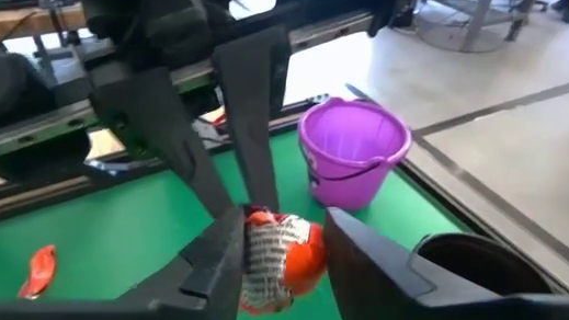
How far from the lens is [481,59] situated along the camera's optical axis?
10.433 ft

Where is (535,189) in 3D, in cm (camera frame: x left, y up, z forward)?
(-131.5, -15.4, 195.8)

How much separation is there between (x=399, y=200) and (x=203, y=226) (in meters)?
0.338

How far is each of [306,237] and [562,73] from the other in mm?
3706

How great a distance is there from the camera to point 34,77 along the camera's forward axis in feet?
0.409

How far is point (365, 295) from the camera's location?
0.255 feet

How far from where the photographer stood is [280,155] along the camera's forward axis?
2.333ft

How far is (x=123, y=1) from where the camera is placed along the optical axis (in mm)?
136

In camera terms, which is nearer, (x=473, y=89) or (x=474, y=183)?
(x=474, y=183)

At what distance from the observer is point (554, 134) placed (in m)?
2.357

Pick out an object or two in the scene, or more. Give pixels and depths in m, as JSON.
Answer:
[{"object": "red candy", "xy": [276, 260], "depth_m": 0.101}]

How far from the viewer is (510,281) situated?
42.7 cm

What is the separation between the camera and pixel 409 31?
3675 mm

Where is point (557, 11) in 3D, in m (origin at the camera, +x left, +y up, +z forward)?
(-2.871, 1.565, 3.996)

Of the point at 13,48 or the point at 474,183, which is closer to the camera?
the point at 13,48

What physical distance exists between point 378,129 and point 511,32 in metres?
3.731

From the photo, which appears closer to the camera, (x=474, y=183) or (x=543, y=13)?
(x=474, y=183)

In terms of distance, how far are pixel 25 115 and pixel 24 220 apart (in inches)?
21.30
